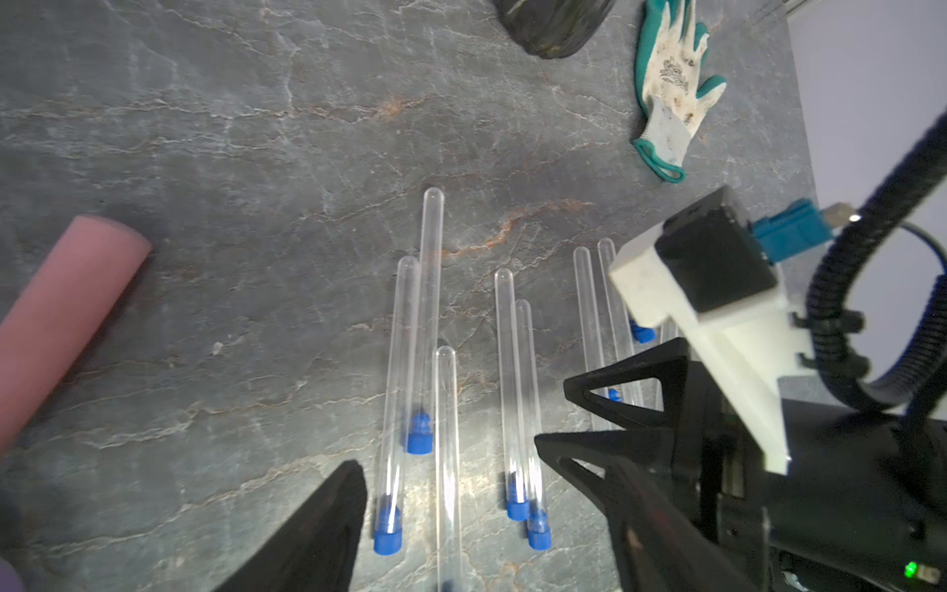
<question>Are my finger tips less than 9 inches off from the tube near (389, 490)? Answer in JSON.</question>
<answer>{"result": true}</answer>
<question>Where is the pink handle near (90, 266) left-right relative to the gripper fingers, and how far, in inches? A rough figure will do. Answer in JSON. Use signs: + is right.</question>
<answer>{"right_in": -6}</answer>
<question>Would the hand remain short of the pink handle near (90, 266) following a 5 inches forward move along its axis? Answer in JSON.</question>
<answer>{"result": false}</answer>
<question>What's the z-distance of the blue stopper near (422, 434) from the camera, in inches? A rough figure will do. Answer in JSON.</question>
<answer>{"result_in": 8}</answer>
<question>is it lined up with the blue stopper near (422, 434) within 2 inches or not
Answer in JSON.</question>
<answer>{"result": false}</answer>
